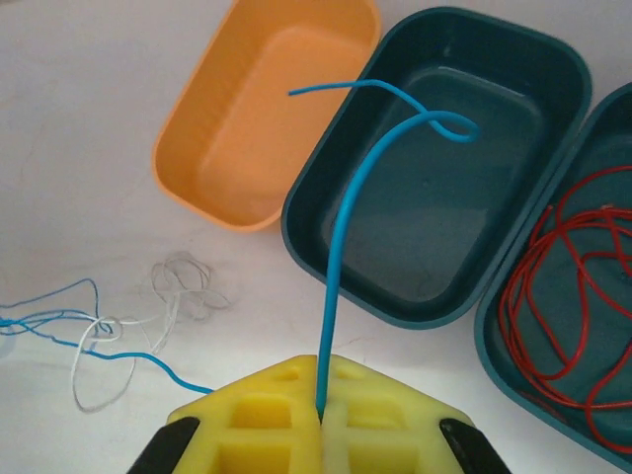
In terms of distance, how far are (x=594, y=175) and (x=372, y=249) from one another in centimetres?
18.8

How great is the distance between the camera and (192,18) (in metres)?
0.483

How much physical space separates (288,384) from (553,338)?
0.963 ft

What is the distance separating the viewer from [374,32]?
343 mm

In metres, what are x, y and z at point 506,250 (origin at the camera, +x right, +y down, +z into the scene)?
(0.132, 0.009, 0.265)

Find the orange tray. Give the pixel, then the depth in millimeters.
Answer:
[237, 138], 422 millimeters

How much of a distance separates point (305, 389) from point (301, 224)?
269 millimetres

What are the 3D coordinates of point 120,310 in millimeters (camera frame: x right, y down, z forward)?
(-215, 82, 429)

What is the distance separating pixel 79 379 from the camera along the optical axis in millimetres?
428

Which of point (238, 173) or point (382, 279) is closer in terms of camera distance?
point (382, 279)

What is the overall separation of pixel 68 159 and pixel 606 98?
1.875ft

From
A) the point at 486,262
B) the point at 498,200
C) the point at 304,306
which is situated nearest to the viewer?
the point at 486,262

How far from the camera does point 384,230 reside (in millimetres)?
354

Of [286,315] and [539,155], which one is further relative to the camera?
[286,315]

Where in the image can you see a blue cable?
(341, 247)

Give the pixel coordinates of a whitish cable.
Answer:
[183, 286]

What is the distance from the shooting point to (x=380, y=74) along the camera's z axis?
335 mm

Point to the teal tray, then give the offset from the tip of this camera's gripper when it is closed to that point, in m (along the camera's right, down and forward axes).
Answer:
(494,247), offset (0.133, -0.026, 0.195)

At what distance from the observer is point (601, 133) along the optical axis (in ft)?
0.997

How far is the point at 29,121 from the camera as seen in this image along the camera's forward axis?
538mm

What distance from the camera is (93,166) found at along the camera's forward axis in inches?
19.09
